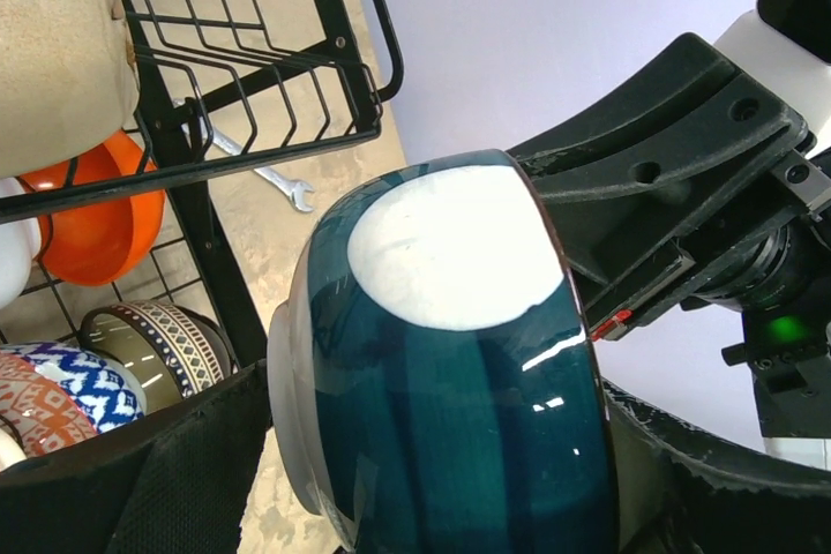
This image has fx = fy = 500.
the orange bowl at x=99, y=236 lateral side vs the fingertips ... left
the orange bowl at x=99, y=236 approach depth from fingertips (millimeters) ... 152
